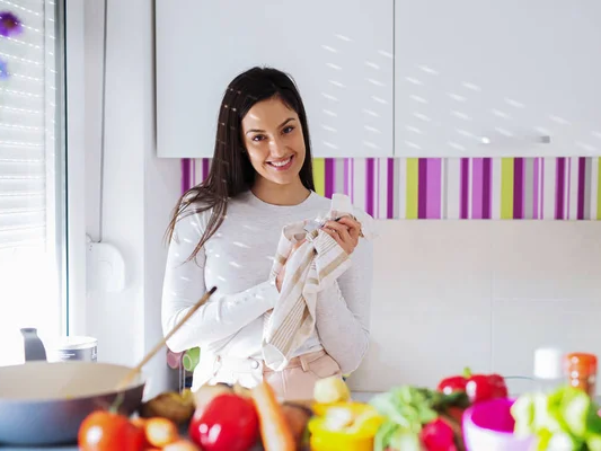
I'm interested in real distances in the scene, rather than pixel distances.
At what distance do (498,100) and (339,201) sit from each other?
923mm

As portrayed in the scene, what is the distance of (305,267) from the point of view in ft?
5.71

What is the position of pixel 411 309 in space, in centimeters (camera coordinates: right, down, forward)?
(38, 29, 286)

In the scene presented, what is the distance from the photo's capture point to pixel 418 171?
2.94 meters

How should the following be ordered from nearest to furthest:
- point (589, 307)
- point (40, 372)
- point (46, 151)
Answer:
1. point (40, 372)
2. point (46, 151)
3. point (589, 307)

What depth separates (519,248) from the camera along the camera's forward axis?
9.31ft

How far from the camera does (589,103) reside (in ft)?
8.07

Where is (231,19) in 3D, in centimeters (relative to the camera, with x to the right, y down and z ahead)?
(-21, -63, 252)

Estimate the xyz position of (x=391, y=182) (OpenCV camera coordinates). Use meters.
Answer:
(0.32, -0.15, 2.95)

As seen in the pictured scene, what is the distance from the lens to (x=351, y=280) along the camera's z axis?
187 cm

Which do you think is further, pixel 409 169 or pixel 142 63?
pixel 409 169

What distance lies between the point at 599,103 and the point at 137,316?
152 centimetres

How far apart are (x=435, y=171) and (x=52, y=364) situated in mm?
1916

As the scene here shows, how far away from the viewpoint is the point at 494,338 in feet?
9.32

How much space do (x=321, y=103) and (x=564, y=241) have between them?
98 cm

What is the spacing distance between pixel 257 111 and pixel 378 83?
0.75m

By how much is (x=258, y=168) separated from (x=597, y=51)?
1.19 m

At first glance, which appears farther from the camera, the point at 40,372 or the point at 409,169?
the point at 409,169

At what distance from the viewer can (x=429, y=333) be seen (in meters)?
2.86

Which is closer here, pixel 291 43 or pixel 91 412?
pixel 91 412

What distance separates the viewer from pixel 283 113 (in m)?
1.86

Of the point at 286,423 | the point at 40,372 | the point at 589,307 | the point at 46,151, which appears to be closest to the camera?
the point at 286,423

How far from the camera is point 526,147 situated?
8.18 feet
